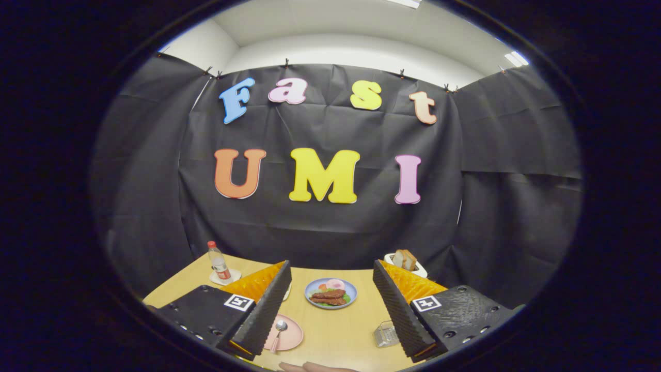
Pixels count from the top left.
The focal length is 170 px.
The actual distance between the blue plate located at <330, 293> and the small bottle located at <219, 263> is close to 45.2 cm.
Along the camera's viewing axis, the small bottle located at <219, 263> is 46.1 cm out.
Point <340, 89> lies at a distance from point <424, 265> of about 138.9 cm.
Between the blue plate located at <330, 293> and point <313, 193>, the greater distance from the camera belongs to point <313, 193>.
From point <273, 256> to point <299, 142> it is 74.4 cm.
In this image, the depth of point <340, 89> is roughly 83.7 cm.
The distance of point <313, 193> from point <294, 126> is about 43.3 cm.
